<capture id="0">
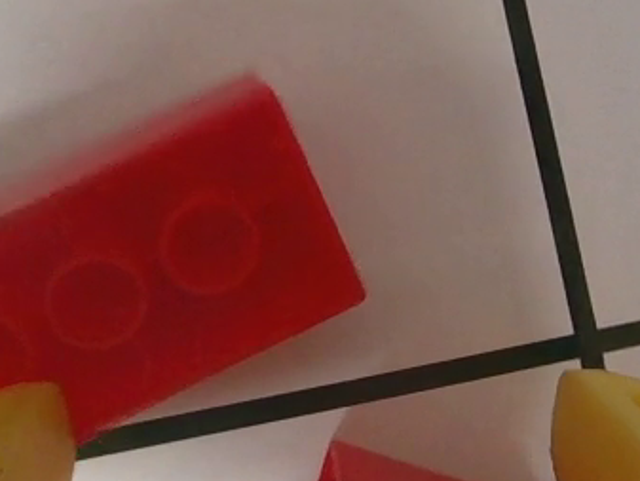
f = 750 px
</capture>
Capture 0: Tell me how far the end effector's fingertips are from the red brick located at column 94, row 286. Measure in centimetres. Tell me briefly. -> Looks like 3.2 centimetres.
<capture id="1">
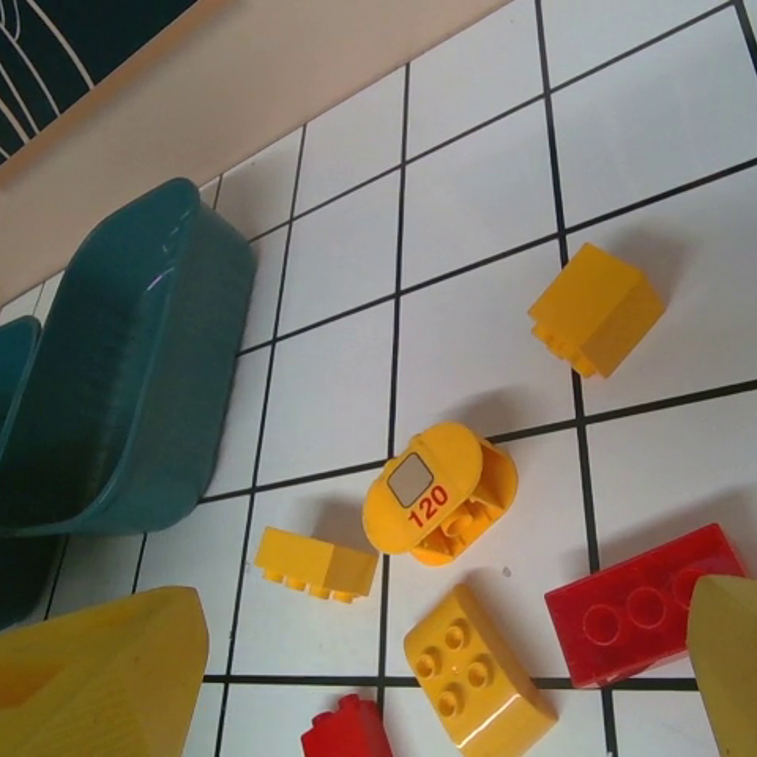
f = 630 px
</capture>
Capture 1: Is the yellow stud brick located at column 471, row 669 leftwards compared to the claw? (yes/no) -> no
